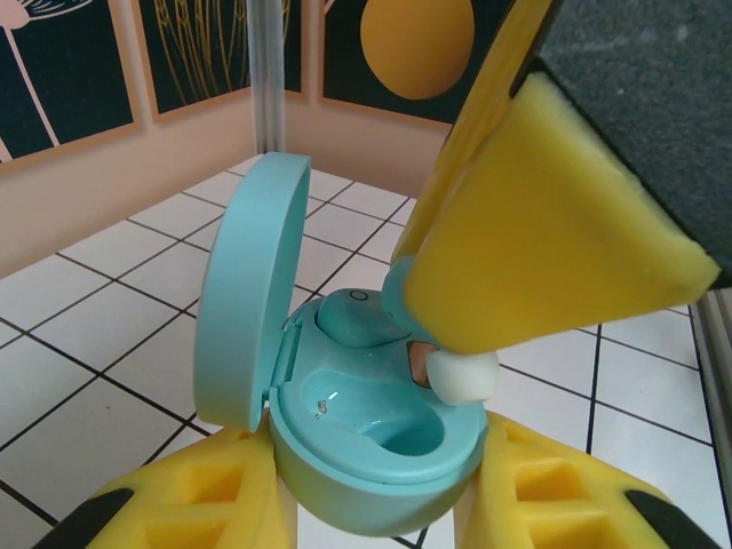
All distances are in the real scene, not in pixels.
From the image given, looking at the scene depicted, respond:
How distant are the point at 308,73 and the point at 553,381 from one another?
2.053 feet

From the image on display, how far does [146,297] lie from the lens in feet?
1.580

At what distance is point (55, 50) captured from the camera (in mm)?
481

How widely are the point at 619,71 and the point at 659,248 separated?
2.0cm

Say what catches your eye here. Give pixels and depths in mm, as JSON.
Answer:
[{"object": "open charging case", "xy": [343, 453], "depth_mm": 71}]

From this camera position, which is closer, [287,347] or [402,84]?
[287,347]

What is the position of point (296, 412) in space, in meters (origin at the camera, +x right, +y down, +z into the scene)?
(-0.011, 0.023, 0.076)

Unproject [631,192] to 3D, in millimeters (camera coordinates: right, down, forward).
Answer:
(29, -9, 49)

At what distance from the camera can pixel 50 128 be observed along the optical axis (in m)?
0.499

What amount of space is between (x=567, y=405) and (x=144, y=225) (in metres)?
0.543

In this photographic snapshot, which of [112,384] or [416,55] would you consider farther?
[416,55]

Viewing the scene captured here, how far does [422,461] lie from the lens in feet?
0.235

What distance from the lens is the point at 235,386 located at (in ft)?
0.226

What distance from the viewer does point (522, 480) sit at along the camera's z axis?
0.072 metres

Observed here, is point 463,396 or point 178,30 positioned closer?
point 463,396

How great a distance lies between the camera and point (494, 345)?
6.9cm

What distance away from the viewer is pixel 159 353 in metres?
0.419

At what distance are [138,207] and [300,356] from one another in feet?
2.111
